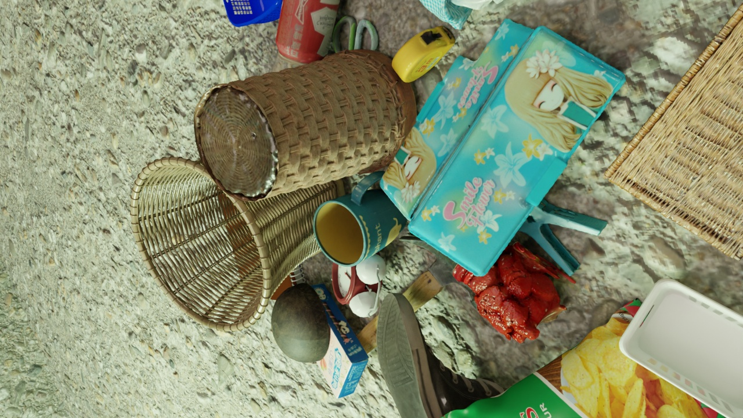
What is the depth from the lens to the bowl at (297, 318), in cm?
80.6
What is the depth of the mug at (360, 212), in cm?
66.3
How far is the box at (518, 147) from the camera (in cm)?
52.9
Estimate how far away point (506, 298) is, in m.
0.52
